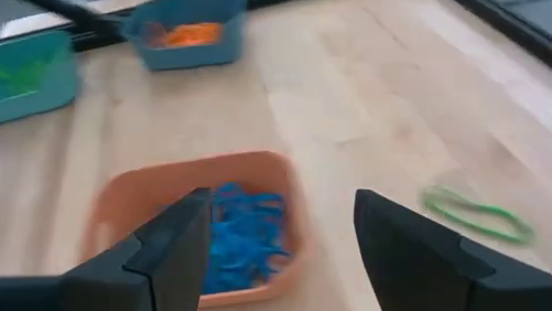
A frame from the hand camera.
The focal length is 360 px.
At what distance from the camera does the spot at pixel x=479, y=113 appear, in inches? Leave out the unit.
14.4

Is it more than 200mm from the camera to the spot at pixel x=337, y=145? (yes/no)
Yes

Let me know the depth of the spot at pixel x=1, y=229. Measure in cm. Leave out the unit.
32.5

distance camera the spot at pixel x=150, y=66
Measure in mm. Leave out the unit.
464

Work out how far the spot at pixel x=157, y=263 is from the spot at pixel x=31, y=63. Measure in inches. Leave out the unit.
21.1

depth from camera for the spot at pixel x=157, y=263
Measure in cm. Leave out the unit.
6.0

